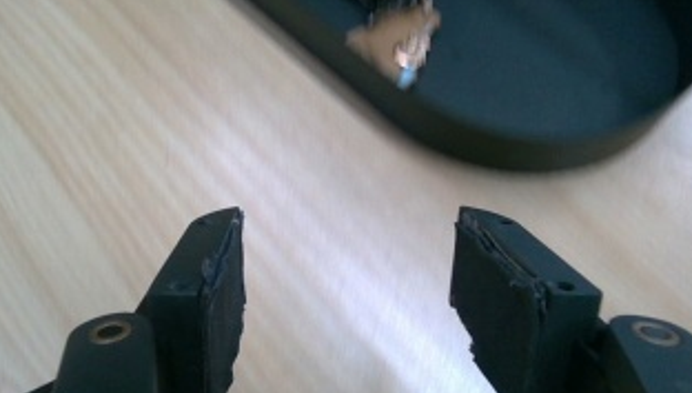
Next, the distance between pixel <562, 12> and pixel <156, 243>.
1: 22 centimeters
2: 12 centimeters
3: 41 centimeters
1: 22 centimeters
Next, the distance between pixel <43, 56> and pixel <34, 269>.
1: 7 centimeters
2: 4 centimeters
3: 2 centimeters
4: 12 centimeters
4: 12 centimeters
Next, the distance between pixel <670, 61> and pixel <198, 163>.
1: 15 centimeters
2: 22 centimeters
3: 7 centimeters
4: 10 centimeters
2: 22 centimeters
